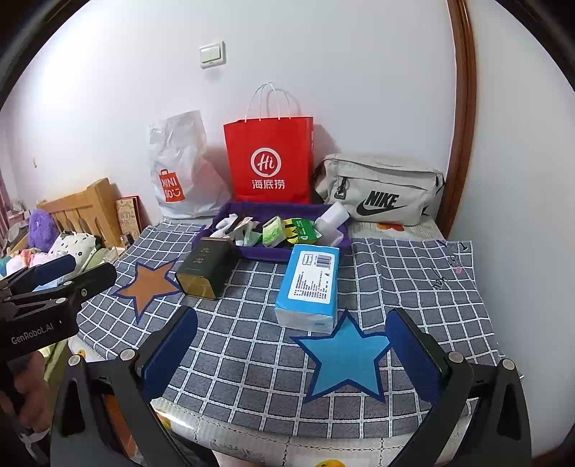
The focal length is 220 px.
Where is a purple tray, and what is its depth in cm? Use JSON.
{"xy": [262, 211], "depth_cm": 63.3}
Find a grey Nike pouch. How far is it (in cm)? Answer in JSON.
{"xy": [378, 188], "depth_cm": 54.7}
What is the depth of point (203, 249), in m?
0.424
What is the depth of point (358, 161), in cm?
54.3
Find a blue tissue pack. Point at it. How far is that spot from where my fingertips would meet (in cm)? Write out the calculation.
Where the fingertips would meet: at (294, 305), depth ≈ 12.9 cm
Blue tissue pack: at (306, 302), depth ≈ 32.2 cm
Forward = object depth - fingertip depth = 32.2 - 12.9 = 19.3 cm
Right of the fingertips ≈ 2.0 cm
Down from the fingertips ≈ 4.9 cm
Total distance = √(forward² + right² + down²) = √(19.3² + 2.0² + 4.9²) = 20.0 cm
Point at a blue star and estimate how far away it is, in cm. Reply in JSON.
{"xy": [346, 357], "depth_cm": 29.5}
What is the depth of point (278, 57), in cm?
48.2
